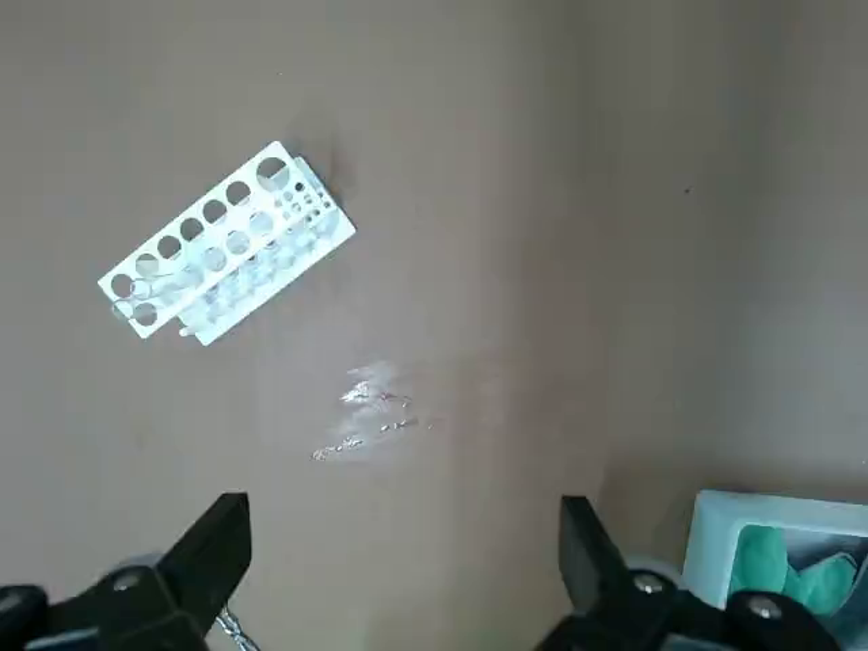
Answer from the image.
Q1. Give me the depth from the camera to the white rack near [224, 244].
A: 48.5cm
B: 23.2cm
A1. A: 48.5cm

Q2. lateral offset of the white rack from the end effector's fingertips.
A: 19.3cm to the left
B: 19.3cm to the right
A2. A: 19.3cm to the left

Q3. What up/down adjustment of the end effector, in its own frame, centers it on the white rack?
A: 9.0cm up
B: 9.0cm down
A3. A: 9.0cm up

